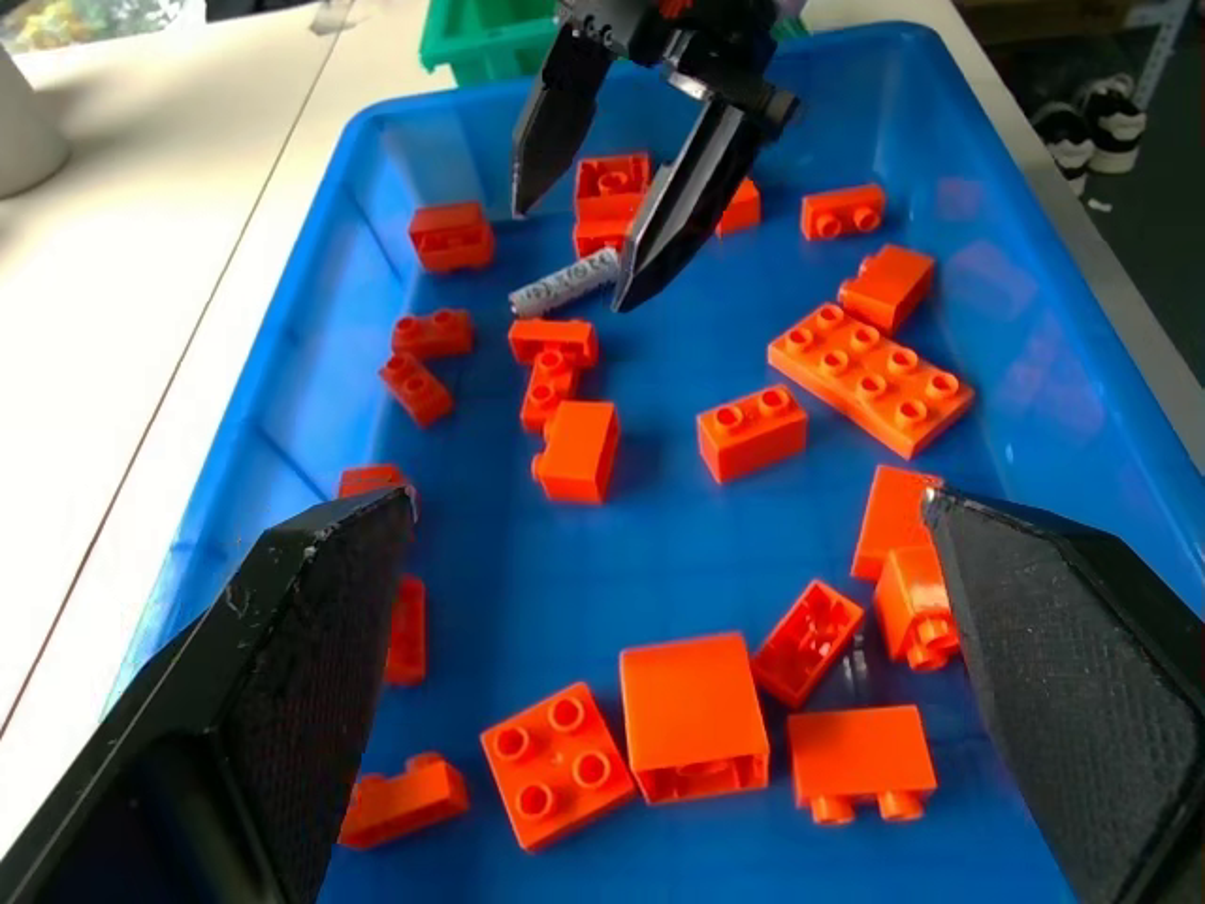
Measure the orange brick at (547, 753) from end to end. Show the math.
Actual size ≈ 3.0 cm
Endpoints: (526, 711), (583, 825)
Size in the image = sqrt((583 - 526)^2 + (825 - 711)^2) = 127 px
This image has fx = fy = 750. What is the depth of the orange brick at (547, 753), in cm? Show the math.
Depth = focal length * actual size / size in the image = 750 * 3.0 / 127 = 17.7 cm
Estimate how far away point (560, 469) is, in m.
0.23
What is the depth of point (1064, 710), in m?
0.07
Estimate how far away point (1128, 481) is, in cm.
15.8
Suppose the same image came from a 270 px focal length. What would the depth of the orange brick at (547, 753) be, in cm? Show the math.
Depth = focal length * actual size / size in the image = 270 * 3.0 / 127 = 6.4 cm
